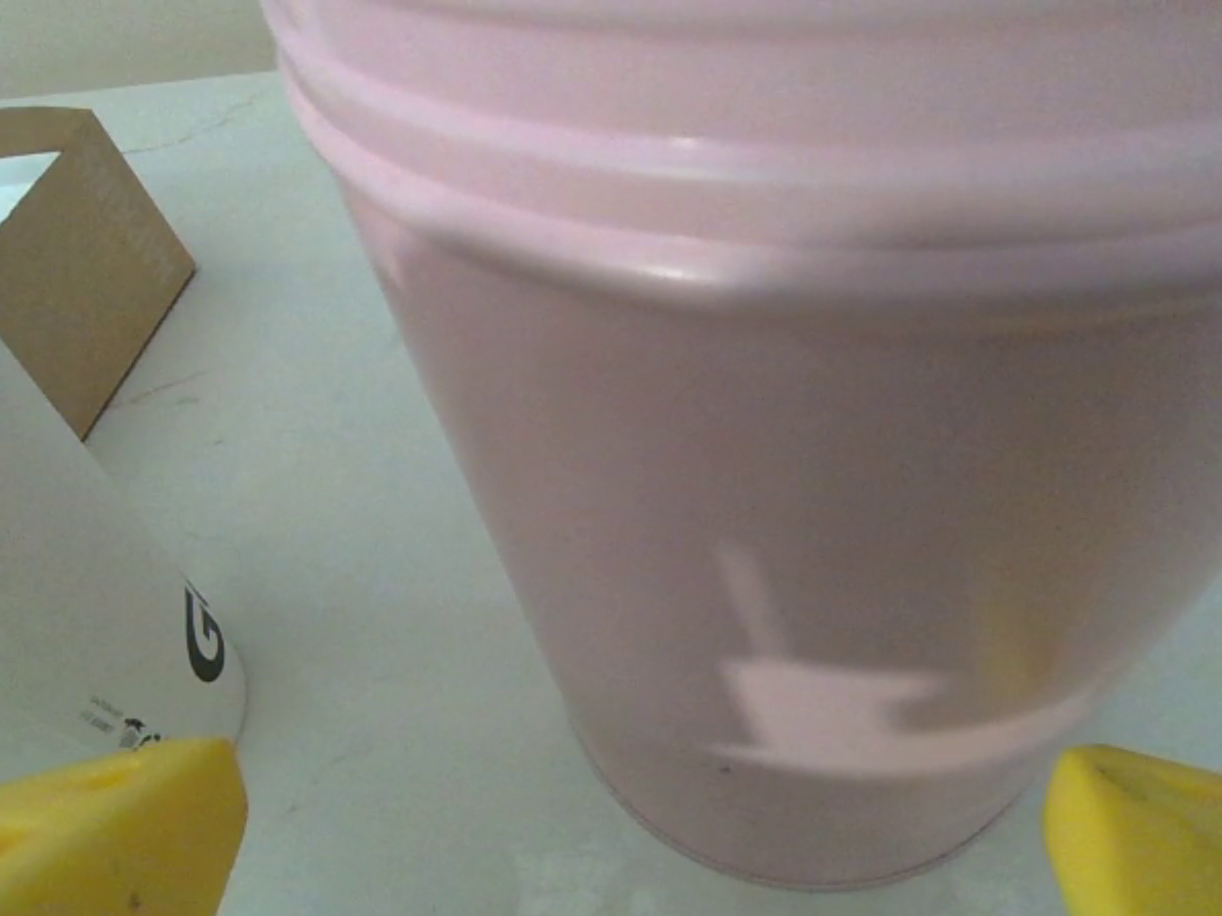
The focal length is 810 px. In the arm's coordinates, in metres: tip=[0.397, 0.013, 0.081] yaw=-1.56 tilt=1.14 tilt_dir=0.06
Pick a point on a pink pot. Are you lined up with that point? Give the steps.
Pink pot: pixel (799, 452)
Going straight down, the gripper lands at: (678, 907)
Offset right in the image ~ 0.015 m
Offset up in the image ~ 0.002 m
Image right, in the arm's axes = (cos(yaw), sin(yaw)) = (cos(-1.56), sin(-1.56)) = (0.011, -1.000)
Image up, in the arm's axes = (-sin(yaw), cos(yaw)) = (1.000, 0.011)
Move = offset right * image right + offset up * image up = 0.015 * (0.011, -1.000) + 0.002 * (1.000, 0.011) = (0.002, -0.015) m
Goal = tip + move = (0.397, 0.013) + (0.002, -0.015) = (0.399, -0.002) m
Distance to move = sqrt(0.002**2 + (-0.015)**2) = 0.015 m
Lined up (within 0.02 m)? 0.015 < 0.02, so yes
